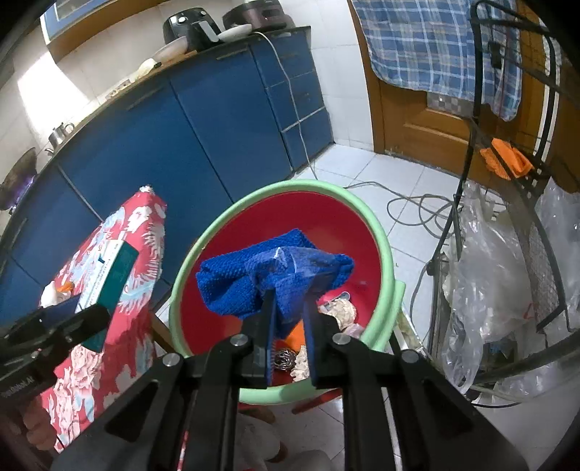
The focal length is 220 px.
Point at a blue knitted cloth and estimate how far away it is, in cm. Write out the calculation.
Pixel: (247, 283)
Edges: (264, 241), (293, 326)
Span in pixels = sqrt((293 - 264)^2 + (326 - 241)^2) = 90 px
Real span: about 5.1 cm
Distance from the camera = focal length * real span / span in pixels = 220 * 5.1 / 90 = 12.5 cm
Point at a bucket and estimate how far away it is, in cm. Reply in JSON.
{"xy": [384, 246], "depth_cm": 18.1}
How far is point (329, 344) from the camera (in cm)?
7.5
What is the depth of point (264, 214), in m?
0.30
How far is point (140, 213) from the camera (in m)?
0.32
